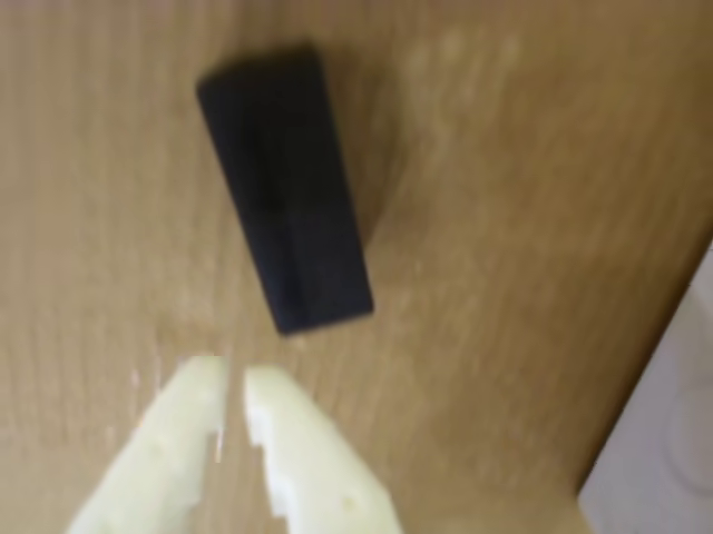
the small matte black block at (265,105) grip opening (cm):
1.5
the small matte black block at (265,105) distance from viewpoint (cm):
11.7
